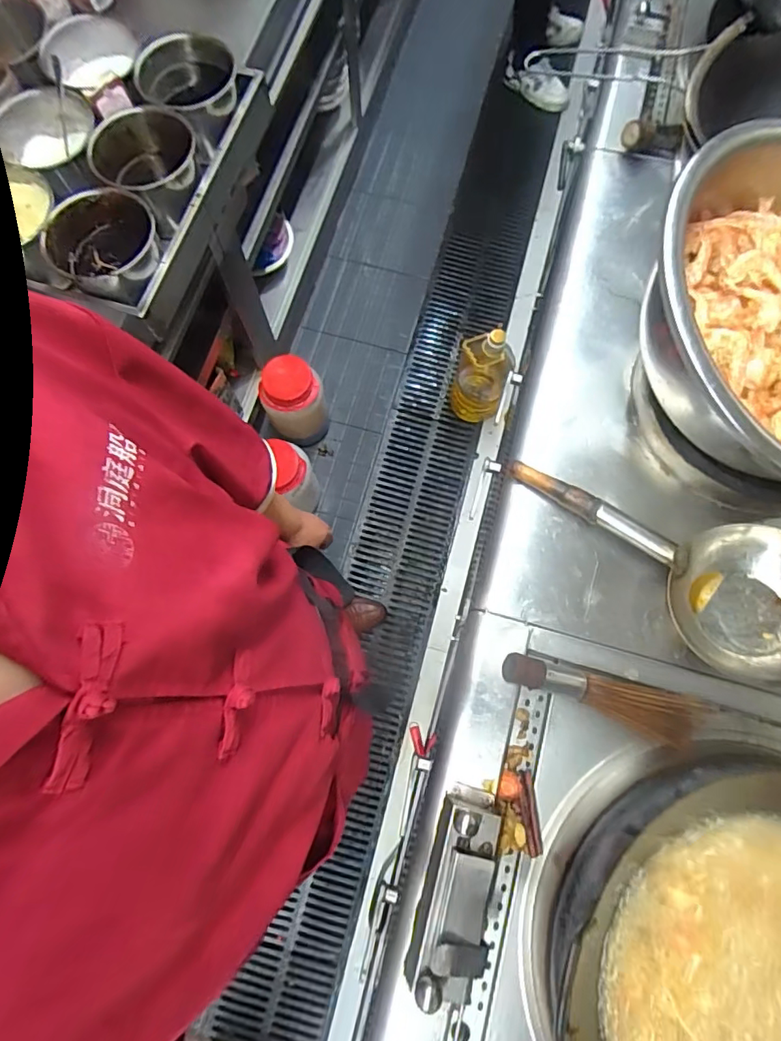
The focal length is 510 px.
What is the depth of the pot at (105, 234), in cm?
78.2
